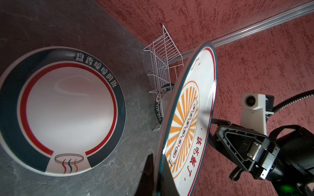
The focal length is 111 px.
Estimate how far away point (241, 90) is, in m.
0.63
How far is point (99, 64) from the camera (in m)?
0.25
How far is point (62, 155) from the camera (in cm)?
17.0
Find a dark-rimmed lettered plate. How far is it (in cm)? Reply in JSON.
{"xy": [62, 110], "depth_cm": 19.0}
